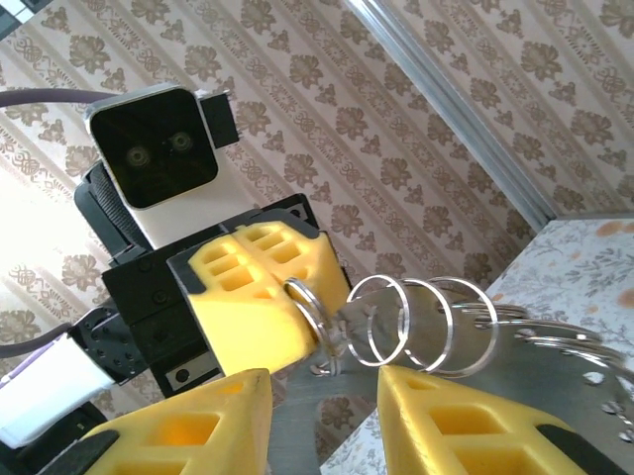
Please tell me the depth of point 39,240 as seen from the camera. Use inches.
It's roughly 26.7 in from the lens.

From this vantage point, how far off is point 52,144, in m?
Looks like 0.677 m.

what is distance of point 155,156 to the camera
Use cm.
Roughly 15.7 cm.

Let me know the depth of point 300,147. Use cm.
Estimated at 76.1 cm.

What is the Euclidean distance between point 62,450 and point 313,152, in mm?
Straight line: 593 mm.

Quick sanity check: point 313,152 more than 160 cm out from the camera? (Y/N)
N

